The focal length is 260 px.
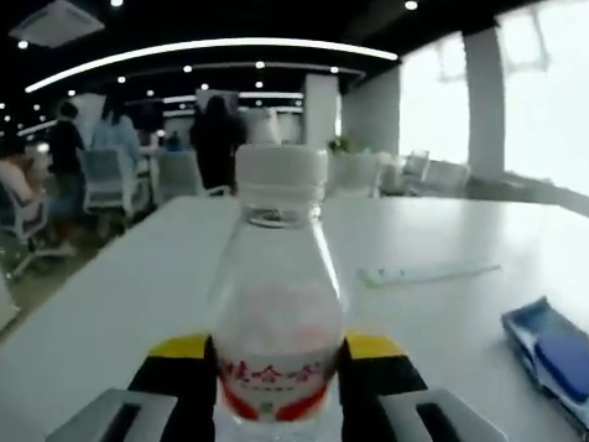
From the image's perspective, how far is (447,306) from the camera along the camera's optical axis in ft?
0.91

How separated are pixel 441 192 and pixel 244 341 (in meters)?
2.69

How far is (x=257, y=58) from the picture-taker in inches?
168.05

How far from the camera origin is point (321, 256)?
0.09 m

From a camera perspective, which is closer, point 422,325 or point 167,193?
point 422,325

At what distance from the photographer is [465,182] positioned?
2.07 meters

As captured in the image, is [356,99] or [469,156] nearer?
[469,156]

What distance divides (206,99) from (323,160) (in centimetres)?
300.0

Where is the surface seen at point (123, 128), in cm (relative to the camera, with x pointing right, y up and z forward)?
(-171.0, 95.1, 212.1)

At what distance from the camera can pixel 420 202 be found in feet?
2.97

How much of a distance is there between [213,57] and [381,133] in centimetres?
350.8

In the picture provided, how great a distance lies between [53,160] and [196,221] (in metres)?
2.81

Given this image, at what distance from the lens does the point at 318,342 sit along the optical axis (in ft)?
0.28

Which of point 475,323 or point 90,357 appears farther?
point 475,323

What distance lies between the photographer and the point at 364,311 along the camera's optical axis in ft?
0.92

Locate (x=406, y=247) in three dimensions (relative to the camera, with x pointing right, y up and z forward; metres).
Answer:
(0.217, -0.049, 0.473)

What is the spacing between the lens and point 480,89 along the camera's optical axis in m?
2.16

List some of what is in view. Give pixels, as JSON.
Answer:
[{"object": "small water bottle", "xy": [277, 341]}]
